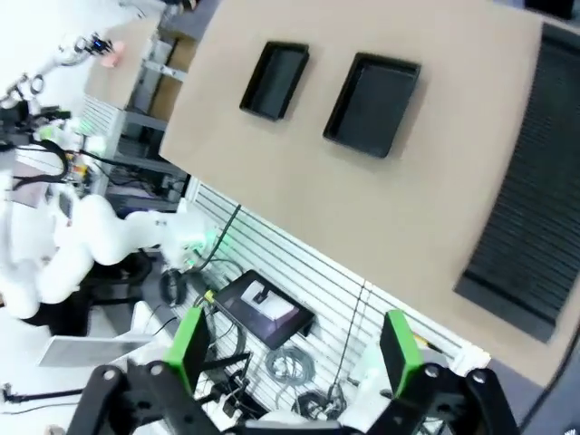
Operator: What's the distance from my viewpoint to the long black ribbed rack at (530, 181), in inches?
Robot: Approximately 15 inches.
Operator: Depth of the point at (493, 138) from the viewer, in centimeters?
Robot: The point at (493, 138) sits about 44 centimeters away.
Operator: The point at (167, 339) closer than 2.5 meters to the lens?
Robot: yes
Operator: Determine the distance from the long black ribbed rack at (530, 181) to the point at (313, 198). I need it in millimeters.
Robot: Looks like 406 millimeters.
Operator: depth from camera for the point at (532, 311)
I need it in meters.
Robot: Roughly 0.36 meters from the viewpoint.
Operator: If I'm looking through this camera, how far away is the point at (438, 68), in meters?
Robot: The camera is 0.49 meters from the point at (438, 68).
